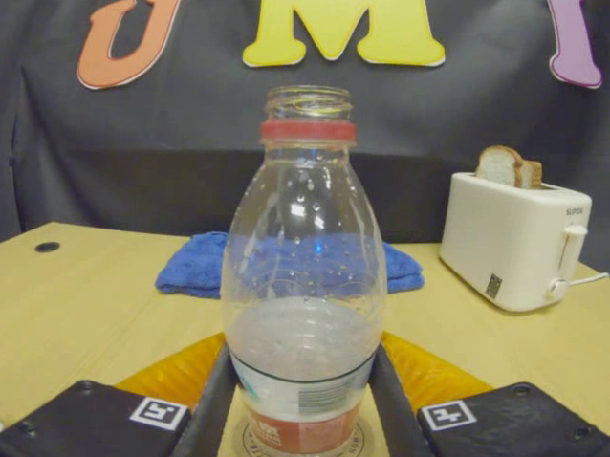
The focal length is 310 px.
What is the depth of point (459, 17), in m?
0.388
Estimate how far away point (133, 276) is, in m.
0.383
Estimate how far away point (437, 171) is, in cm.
46.1
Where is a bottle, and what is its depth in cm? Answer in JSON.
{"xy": [301, 286], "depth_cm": 9.0}
